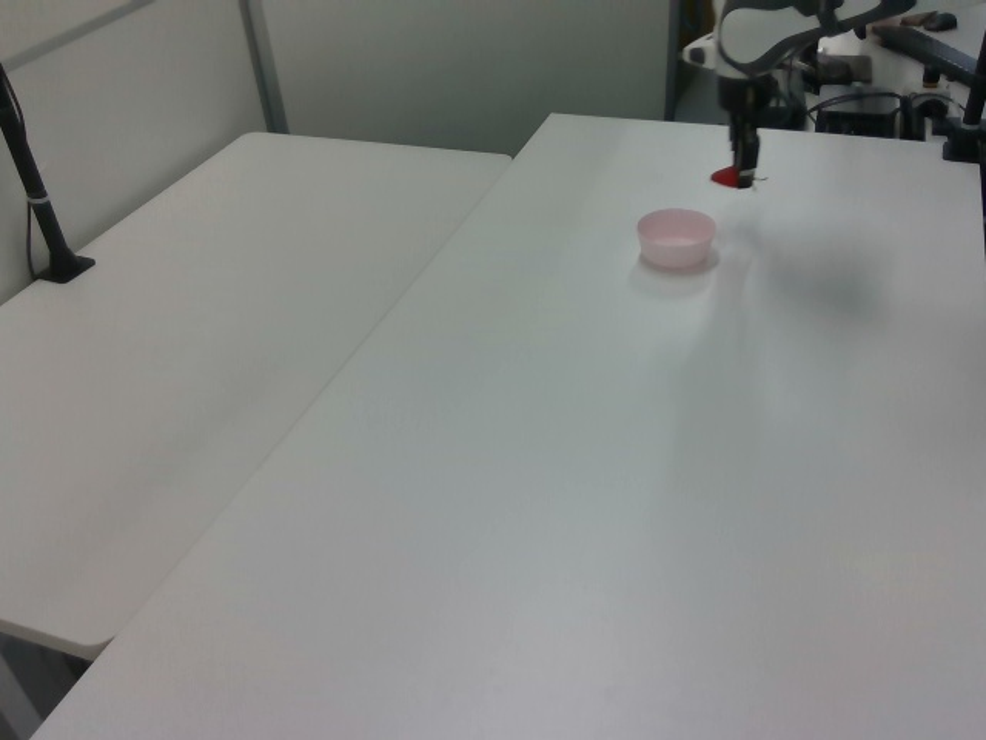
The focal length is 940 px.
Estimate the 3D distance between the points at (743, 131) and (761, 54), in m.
0.209
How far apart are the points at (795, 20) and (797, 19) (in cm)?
0.3
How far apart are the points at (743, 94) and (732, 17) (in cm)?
18.5
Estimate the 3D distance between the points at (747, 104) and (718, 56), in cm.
8.0
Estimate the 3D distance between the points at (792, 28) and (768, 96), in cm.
23.1
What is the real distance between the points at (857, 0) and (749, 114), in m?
0.301
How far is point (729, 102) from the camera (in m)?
1.330
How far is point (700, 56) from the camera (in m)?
1.329
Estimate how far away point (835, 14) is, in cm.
105.8
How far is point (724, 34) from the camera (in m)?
1.159
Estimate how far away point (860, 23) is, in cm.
104.9
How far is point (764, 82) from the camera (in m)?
1.309
